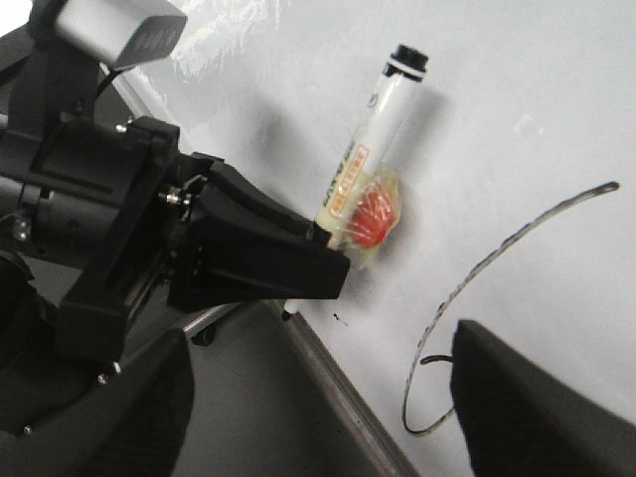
Along the approach axis only, how far from the fingertips to the marker @ (390,103)? Reply in plain English.
Answer: 11.1 centimeters more.
Tell me which way, left or right, the TCP should go for the marker @ (390,103). Reply in plain English.
Answer: I'd say right.
How far vertically does the marker @ (390,103) sit from the gripper's forward line, in the gripper's own frame? Reply in plain English.
Answer: The marker @ (390,103) is 4.8 centimeters up.
